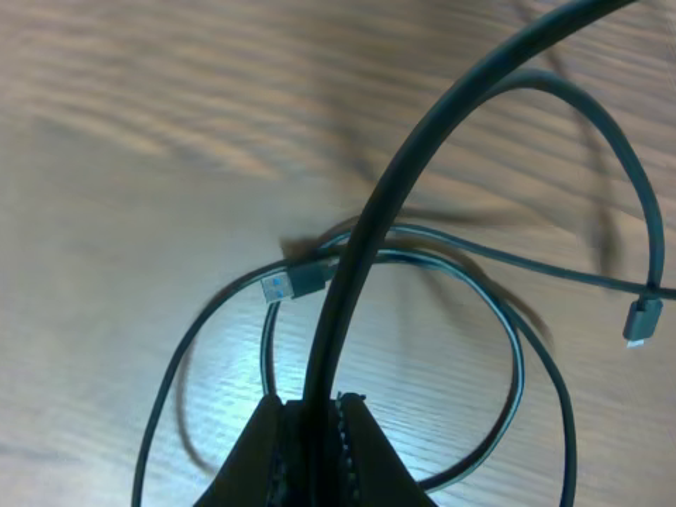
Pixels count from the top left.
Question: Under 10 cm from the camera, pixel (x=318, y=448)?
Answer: Yes

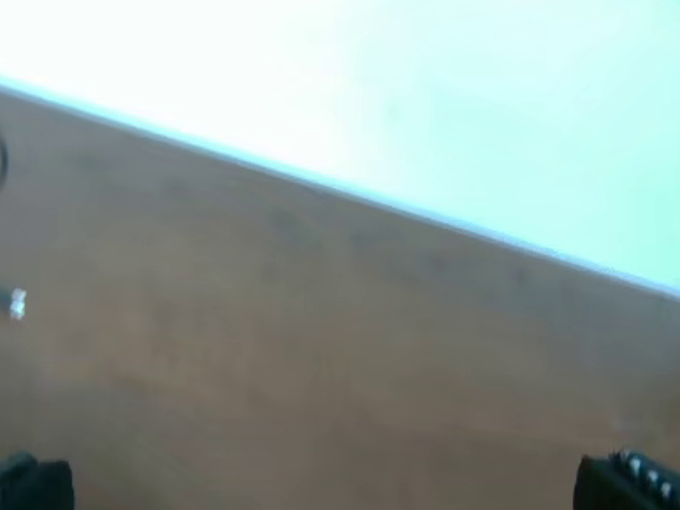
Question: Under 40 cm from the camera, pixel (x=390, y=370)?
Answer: No

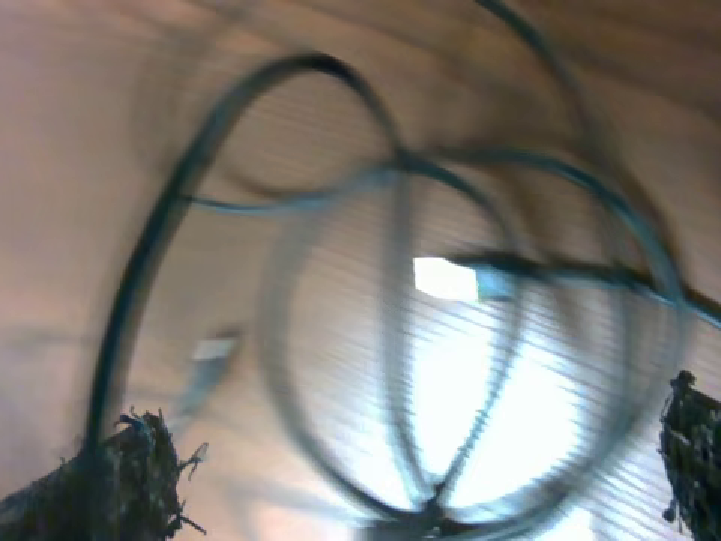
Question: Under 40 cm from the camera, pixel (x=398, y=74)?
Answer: Yes

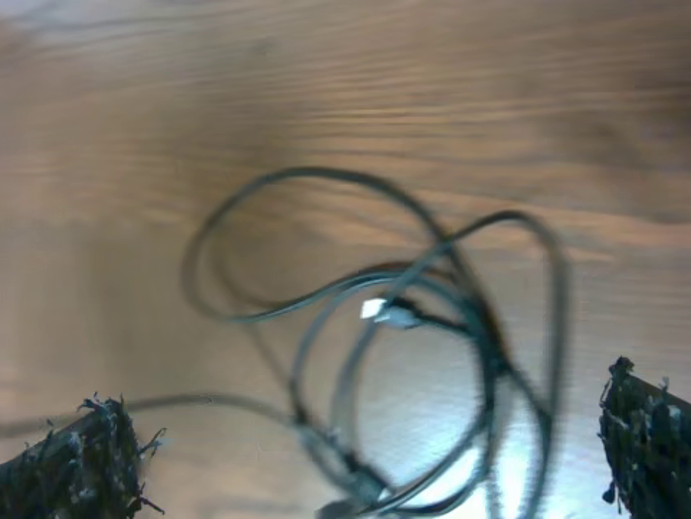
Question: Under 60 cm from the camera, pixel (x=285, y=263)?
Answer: Yes

